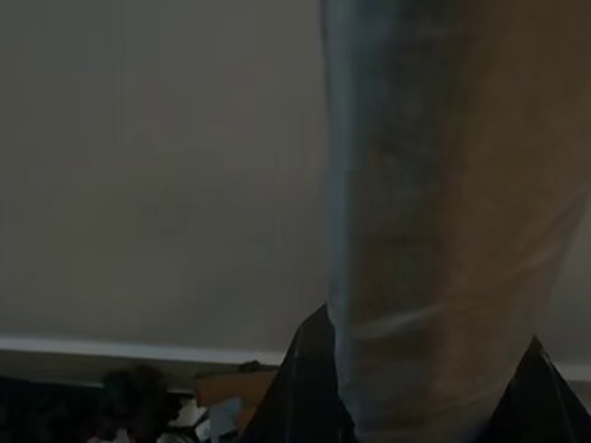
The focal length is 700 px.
Question: The surface at column 235, row 360: how much farther than the surface at column 426, row 442?
Answer: 24.2 in

Question: Say how far the surface at column 426, row 442 is from the grey-tan broom handle near column 477, row 185.
Answer: 1.1 in

Question: Tell me how far into the scene the surface at column 477, row 442 sits, measured from the camera.
Answer: 2.9 in

